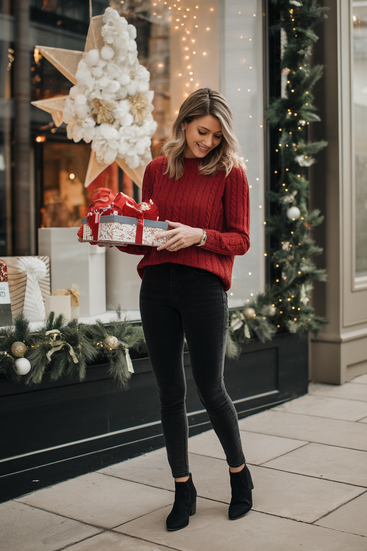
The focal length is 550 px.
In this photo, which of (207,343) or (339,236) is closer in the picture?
(207,343)

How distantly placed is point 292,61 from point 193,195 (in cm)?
216

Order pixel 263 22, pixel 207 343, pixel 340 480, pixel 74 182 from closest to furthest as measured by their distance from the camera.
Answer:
pixel 207 343
pixel 340 480
pixel 263 22
pixel 74 182

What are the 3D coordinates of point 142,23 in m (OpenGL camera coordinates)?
(-0.26, 1.63, -3.58)

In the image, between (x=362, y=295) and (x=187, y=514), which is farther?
(x=362, y=295)

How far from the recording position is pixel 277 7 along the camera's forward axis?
3887mm

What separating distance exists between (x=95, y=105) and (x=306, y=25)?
5.31 ft

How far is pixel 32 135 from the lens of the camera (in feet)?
22.0

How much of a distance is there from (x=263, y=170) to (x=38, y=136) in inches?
145

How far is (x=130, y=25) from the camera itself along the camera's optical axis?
11.2 feet

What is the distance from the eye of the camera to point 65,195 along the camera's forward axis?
7.15 m

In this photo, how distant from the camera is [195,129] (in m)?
2.06

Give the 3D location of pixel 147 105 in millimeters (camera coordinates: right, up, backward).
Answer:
(-228, 1076, -3521)

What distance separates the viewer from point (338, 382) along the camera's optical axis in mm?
4289

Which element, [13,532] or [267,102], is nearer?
[13,532]

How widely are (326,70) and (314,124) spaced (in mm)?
407

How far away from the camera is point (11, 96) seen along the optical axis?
6441 millimetres

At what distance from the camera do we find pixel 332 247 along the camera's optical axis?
4285mm

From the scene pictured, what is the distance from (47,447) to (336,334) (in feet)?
8.36

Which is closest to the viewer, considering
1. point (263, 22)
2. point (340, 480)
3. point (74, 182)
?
point (340, 480)

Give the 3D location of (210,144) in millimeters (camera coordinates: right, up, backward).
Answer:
(100, 489, -2068)

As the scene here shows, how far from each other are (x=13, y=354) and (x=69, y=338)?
30cm

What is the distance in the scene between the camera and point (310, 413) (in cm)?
359
